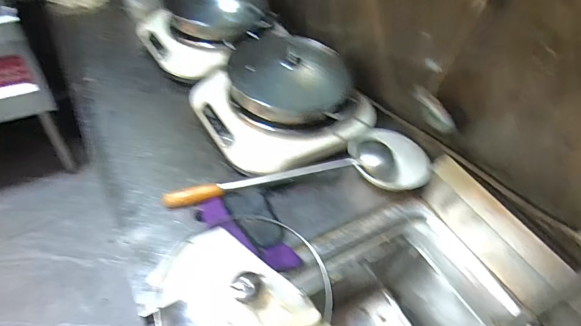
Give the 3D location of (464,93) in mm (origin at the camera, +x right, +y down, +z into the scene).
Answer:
(286, -114, 618)

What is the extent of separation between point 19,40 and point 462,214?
4.138ft

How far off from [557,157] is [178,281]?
1.894 feet

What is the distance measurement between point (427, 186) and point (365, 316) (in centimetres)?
29.5

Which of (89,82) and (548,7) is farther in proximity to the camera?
(89,82)

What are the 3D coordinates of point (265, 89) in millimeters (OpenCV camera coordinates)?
(-48, -141, 723)

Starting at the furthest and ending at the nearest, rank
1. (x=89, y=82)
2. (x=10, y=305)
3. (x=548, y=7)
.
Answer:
(x=10, y=305) > (x=89, y=82) > (x=548, y=7)

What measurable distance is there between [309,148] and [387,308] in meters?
0.374

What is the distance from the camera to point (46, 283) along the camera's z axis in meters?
1.274

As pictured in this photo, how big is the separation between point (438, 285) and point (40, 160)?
1682mm

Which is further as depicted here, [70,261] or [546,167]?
[70,261]

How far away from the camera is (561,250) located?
21.46 inches

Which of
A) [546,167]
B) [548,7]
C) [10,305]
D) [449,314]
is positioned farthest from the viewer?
[10,305]

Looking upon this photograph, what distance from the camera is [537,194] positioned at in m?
0.562

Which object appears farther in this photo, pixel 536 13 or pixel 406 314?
pixel 406 314

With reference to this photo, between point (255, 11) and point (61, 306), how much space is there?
112.5 centimetres

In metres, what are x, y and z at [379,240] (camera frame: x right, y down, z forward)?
(0.159, 0.139, 0.669)

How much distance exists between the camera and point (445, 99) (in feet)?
2.125

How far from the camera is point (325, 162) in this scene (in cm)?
71.3

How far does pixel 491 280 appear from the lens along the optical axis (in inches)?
24.90

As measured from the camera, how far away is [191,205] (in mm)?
658

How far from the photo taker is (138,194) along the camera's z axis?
675mm

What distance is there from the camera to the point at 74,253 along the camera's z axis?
133.0cm
